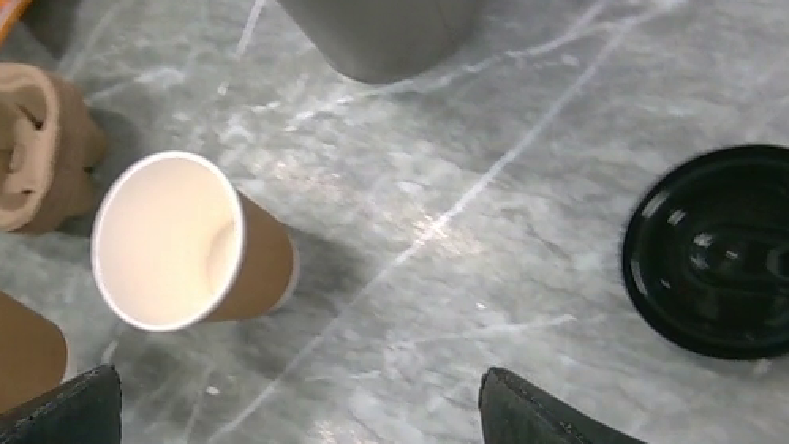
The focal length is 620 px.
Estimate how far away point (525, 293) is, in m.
0.323
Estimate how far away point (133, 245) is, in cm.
33.1
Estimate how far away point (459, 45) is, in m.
0.347
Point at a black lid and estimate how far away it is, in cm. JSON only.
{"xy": [731, 253], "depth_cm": 27.1}
